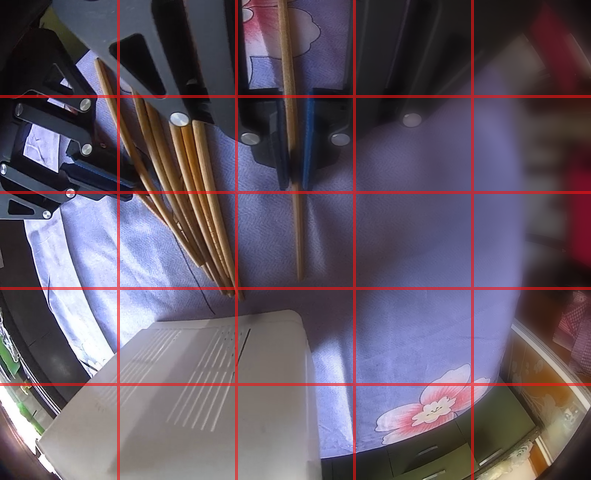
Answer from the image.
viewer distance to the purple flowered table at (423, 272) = 5 inches
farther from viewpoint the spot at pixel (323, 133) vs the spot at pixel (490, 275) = The spot at pixel (490, 275)
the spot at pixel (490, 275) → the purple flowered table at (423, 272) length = 3 inches
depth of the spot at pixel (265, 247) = 5 inches
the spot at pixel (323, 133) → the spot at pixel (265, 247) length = 3 inches
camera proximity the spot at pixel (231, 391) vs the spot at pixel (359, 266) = The spot at pixel (231, 391)
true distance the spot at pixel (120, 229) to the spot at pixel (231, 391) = 6 inches
